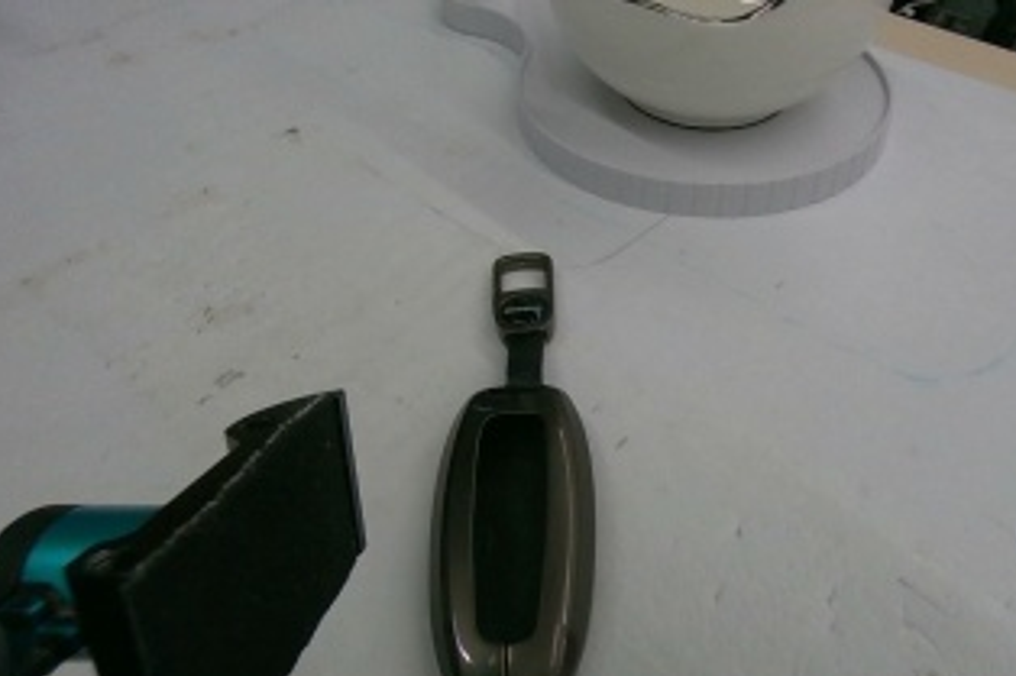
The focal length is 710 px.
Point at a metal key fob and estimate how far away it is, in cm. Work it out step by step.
Pixel: (516, 493)
Edges: (438, 483), (590, 483)
Span in the image = 590 − 438 = 152 px
Actual span ≈ 3.9 cm
Depth = focal length × actual span ÷ span in the image = 710 × 3.9 ÷ 152 = 18.2 cm
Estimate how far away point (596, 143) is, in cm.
27.9
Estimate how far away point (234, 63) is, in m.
0.35
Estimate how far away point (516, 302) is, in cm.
23.2
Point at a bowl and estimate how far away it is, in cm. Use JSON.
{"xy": [713, 59], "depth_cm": 24.0}
